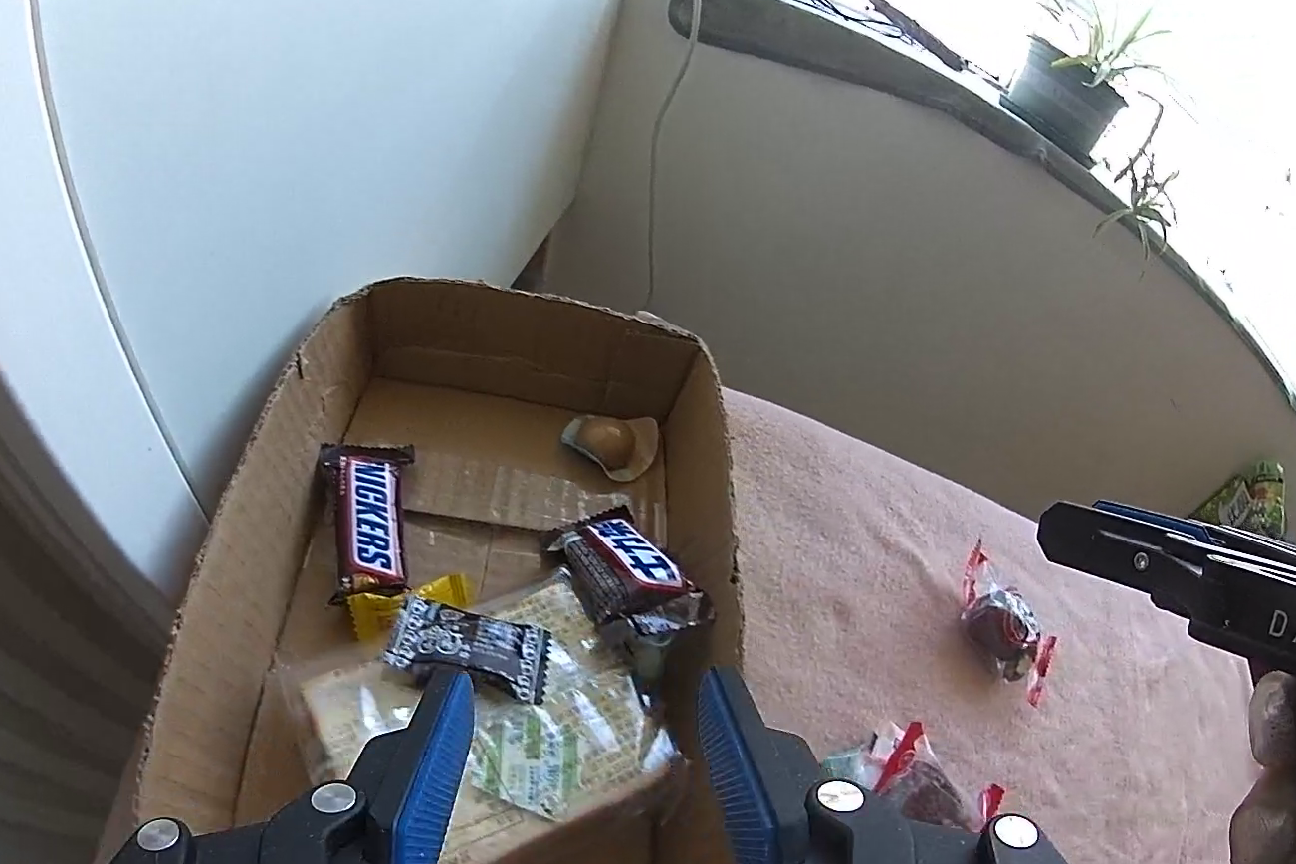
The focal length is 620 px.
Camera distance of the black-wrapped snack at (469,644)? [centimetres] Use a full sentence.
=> The distance between the lens and the black-wrapped snack at (469,644) is 18.7 centimetres.
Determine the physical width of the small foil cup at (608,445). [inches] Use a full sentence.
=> The estimated width of the small foil cup at (608,445) is 1.1 inches.
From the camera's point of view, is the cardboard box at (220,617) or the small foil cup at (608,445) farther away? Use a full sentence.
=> When the small foil cup at (608,445) and the cardboard box at (220,617) are compared by camera distance, the farther is the small foil cup.
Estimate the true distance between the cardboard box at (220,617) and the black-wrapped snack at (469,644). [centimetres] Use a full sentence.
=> As the crow flies, the cardboard box at (220,617) to the black-wrapped snack at (469,644) is 8.5 centimetres.
